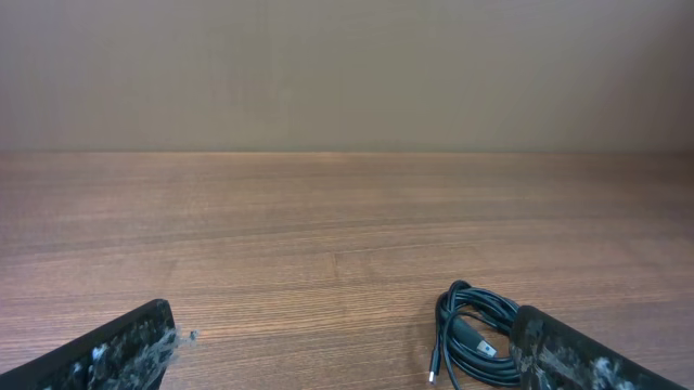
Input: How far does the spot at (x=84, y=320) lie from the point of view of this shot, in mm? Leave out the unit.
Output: 288
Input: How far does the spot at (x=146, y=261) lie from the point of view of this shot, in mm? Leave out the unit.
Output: 352
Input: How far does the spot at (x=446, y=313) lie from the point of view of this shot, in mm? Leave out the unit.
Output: 303
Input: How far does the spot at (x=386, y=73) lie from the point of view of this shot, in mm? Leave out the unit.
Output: 589
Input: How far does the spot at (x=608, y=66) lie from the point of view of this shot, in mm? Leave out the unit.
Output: 658
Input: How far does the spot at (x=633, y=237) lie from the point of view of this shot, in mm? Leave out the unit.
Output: 466
